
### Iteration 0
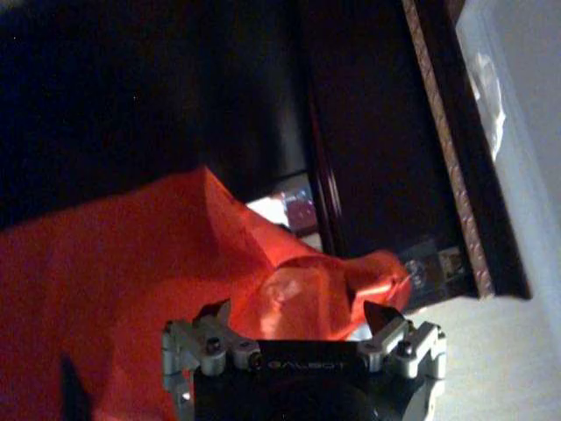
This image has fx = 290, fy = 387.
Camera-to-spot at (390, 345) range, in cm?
approx. 14.0 cm

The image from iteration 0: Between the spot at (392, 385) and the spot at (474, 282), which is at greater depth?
the spot at (474, 282)


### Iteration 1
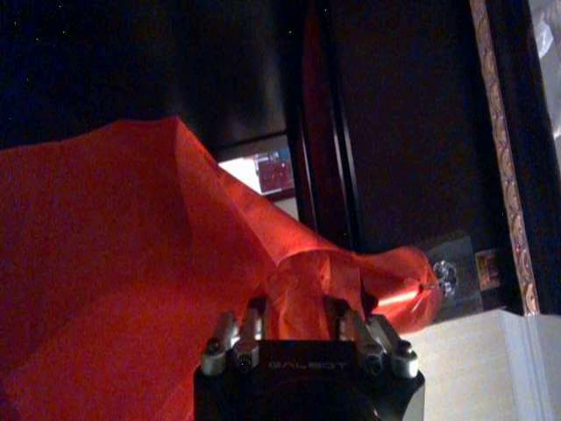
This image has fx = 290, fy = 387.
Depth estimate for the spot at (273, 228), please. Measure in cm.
approx. 20.1 cm

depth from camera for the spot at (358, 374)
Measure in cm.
approx. 12.7 cm

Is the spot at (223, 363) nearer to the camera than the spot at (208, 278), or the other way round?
the spot at (223, 363)


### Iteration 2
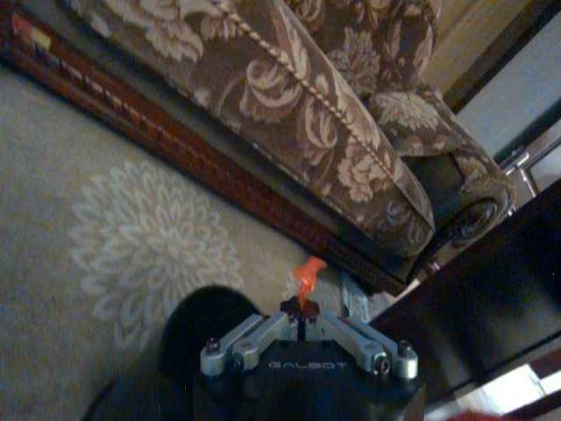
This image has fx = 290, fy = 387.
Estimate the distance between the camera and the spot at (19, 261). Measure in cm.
approx. 48.6 cm


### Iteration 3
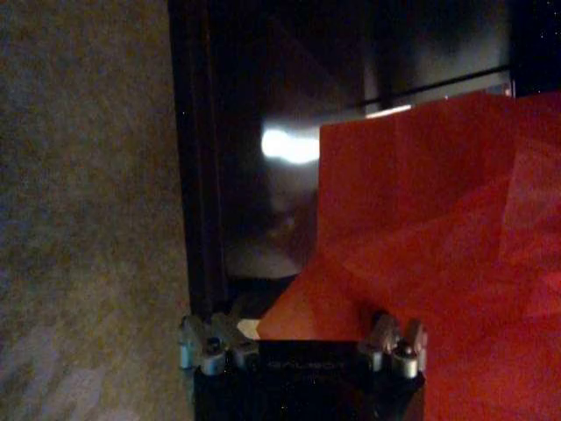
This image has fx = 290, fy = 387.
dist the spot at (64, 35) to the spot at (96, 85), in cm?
approx. 4.3 cm

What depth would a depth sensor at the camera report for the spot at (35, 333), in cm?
approx. 26.0 cm

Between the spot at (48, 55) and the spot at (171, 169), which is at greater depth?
the spot at (171, 169)

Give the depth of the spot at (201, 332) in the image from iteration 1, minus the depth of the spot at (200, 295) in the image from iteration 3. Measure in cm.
-22.8 cm

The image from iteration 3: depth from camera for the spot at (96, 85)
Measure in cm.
approx. 32.4 cm

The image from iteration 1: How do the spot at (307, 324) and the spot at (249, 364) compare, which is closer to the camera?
the spot at (249, 364)

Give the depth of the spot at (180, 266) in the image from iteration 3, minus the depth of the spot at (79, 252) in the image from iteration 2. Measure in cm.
-14.2 cm

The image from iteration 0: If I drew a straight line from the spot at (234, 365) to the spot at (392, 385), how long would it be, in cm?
approx. 7.0 cm

